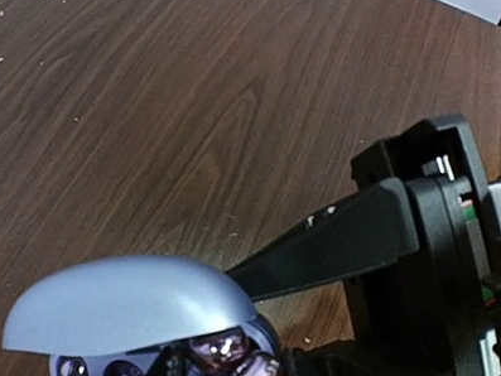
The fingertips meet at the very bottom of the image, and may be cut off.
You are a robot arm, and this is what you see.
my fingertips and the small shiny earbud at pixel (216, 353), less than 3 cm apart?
Yes
